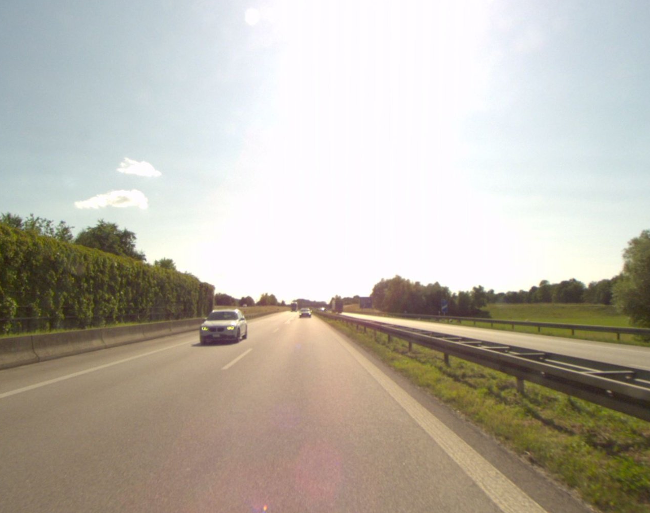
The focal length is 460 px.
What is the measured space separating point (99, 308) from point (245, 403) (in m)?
17.6

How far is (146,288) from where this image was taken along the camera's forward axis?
28.5m

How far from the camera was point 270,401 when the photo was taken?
26.1 ft

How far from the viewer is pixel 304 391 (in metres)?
8.87

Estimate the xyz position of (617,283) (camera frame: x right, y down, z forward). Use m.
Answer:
(26.09, 2.68, 43.00)

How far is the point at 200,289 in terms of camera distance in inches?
1685

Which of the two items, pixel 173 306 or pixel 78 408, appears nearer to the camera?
pixel 78 408

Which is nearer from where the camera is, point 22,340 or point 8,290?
point 22,340

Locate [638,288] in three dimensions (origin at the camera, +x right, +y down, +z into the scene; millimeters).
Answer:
(26189, 2869, 40326)

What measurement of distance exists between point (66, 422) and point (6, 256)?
1131cm

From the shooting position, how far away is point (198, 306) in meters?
44.5

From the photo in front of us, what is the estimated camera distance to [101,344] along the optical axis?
18467 millimetres

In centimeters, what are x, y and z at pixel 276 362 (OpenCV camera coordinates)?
(-154, 325, 1376)

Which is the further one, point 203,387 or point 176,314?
point 176,314

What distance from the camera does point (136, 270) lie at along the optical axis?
89.2ft

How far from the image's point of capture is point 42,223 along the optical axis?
215 feet

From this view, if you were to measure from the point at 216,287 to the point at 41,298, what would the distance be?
3530cm

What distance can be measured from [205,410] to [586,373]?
935 centimetres

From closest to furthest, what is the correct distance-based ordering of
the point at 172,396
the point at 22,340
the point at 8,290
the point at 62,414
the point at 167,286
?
1. the point at 62,414
2. the point at 172,396
3. the point at 22,340
4. the point at 8,290
5. the point at 167,286

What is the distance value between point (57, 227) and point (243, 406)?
235 ft

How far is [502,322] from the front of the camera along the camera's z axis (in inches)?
1459

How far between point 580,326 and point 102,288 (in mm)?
26013

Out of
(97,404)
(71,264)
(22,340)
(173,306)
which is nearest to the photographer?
(97,404)
